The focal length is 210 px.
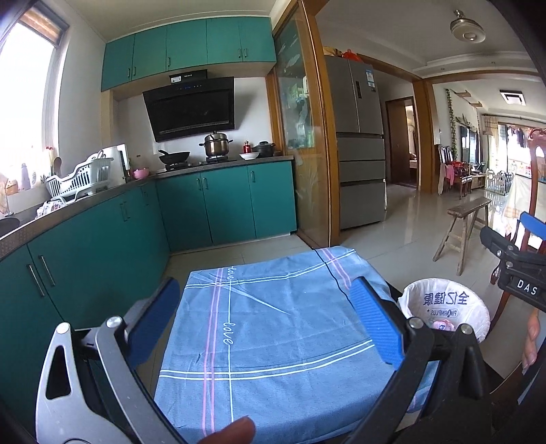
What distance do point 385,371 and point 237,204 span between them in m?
1.75

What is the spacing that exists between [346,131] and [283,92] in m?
0.72

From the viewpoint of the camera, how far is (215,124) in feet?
6.63

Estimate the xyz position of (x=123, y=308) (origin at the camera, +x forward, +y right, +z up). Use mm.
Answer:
(761, -662, -416)

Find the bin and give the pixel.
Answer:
(444, 307)

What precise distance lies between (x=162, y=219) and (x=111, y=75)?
1.62m

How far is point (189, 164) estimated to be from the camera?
2066mm

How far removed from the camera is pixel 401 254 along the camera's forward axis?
1.45 m

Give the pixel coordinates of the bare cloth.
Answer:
[273, 335]

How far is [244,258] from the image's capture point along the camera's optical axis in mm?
1745

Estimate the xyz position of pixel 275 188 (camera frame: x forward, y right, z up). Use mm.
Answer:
(1939, 101, 288)

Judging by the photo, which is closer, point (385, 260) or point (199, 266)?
point (385, 260)

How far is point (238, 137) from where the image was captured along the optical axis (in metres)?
2.20

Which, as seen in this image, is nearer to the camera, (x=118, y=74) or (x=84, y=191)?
(x=84, y=191)

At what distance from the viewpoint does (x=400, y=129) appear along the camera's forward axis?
154.12 inches

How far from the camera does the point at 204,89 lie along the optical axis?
166.0cm

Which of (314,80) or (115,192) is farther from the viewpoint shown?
(314,80)

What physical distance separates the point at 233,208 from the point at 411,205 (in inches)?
101.80

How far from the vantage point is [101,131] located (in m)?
1.43
